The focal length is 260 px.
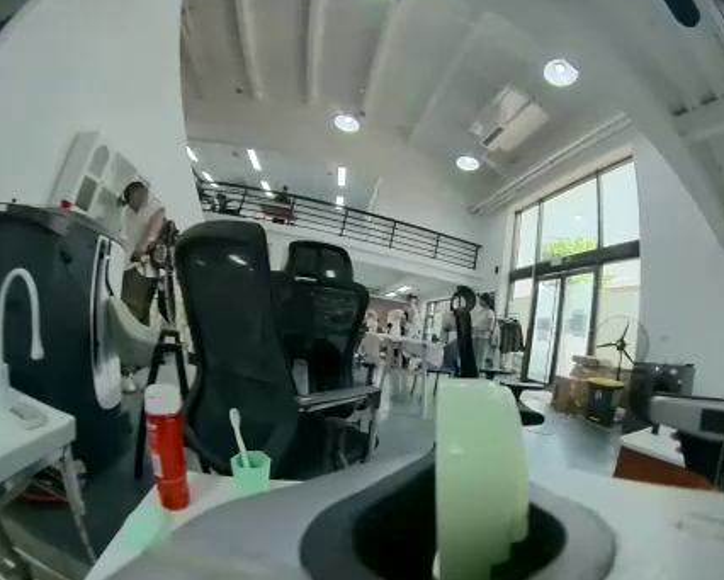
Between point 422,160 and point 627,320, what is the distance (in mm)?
6017

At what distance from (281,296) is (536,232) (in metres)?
5.630

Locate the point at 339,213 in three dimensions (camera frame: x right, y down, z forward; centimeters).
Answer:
(-59.6, -185.5, 637.3)

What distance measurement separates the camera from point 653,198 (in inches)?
76.86

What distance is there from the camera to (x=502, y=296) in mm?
5283

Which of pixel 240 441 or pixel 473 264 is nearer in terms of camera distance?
pixel 240 441

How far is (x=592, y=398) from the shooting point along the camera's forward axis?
2.008 metres

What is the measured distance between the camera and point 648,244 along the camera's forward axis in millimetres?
2003

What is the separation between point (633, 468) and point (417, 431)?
1.557m

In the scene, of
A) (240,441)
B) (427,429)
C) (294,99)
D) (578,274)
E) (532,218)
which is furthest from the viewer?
(294,99)

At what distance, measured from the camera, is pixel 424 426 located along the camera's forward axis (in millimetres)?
1972

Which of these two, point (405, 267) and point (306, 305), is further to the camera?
point (405, 267)

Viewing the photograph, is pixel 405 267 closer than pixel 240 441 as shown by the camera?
No

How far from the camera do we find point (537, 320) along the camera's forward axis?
167.29 inches

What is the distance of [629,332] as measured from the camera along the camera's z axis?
213.9cm

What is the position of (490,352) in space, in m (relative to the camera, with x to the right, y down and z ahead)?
(1.871, 0.933, 3.380)

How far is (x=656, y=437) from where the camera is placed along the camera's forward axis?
52.4 centimetres

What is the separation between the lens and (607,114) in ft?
8.192

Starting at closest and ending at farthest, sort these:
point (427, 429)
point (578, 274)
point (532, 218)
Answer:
point (427, 429) → point (578, 274) → point (532, 218)

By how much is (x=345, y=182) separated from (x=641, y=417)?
725.4cm

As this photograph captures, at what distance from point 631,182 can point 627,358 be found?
2917mm

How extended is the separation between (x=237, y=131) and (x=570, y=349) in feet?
28.170

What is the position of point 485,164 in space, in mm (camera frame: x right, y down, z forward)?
(2890, -3279, 5661)
